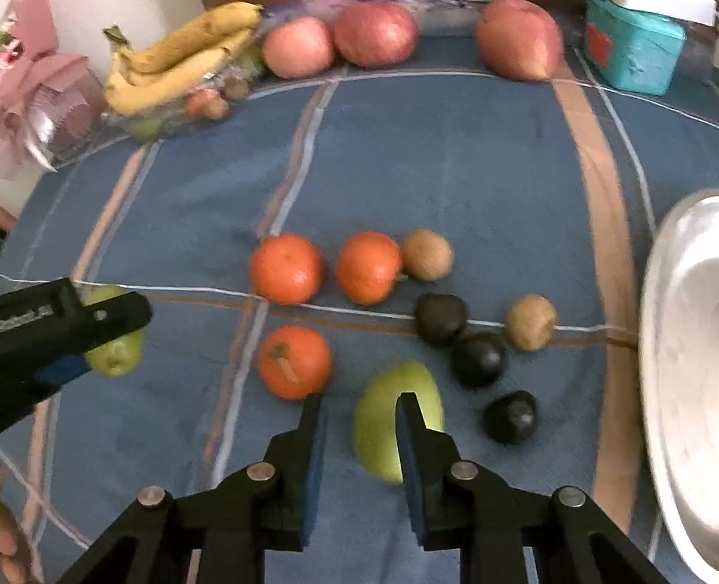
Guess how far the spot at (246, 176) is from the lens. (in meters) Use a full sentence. In camera coordinates, the spot at (246, 176) has a depth of 0.249 metres.
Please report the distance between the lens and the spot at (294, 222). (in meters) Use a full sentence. In this image, the depth of the spot at (294, 222) is roughly 0.218 metres.
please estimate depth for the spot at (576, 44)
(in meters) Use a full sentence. The range from the camera to the spot at (576, 44) is 0.246 metres.
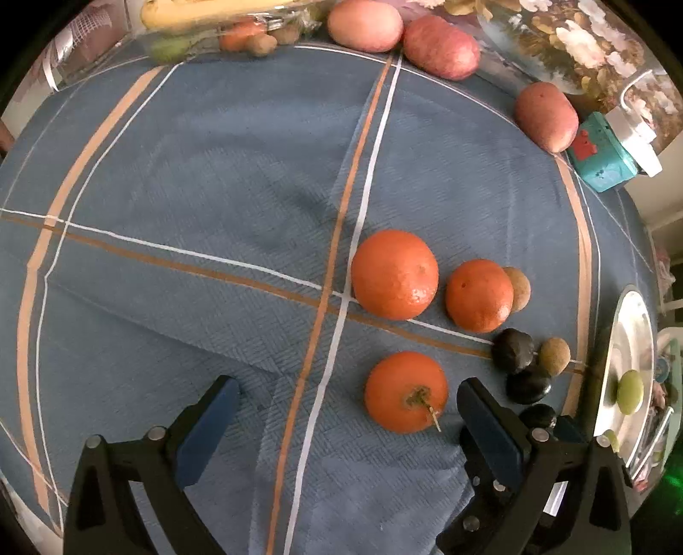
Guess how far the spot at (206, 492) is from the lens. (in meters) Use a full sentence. In camera coordinates, the spot at (206, 492) has a depth of 0.089 metres.
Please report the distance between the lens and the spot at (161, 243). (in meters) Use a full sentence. In this image, the depth of the spot at (161, 243) is roughly 0.105 metres.
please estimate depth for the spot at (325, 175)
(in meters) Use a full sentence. The range from the camera to the spot at (325, 175) is 0.126 metres.
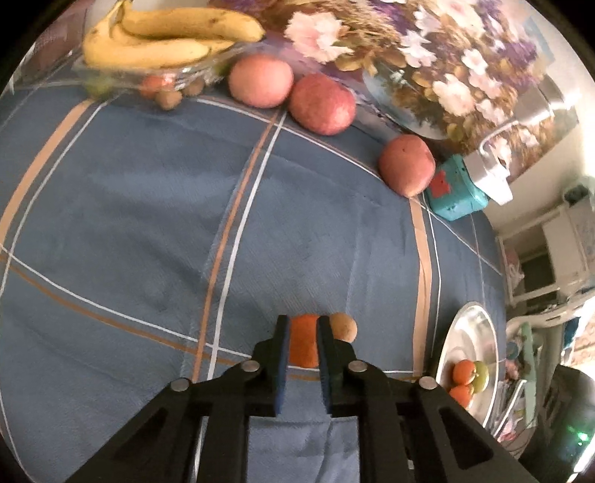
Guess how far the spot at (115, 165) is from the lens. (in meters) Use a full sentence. In camera coordinates, the spot at (115, 165) has a depth of 0.132 metres.
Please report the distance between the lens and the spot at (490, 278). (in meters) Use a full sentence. In this image, the depth of the spot at (490, 278) is roughly 0.353 metres.
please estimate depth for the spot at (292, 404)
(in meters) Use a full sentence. The range from the camera to the spot at (292, 404) is 0.130 metres.
